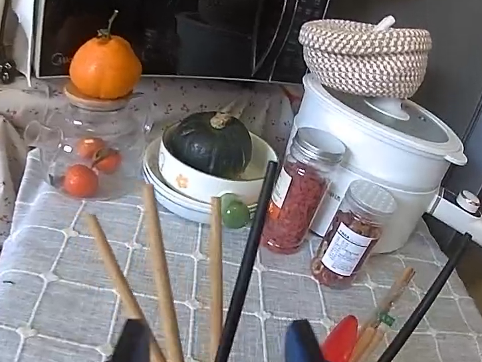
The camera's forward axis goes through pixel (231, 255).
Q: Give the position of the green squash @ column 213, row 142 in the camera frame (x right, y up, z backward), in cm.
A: (-0.3, 10.2, -47.2)
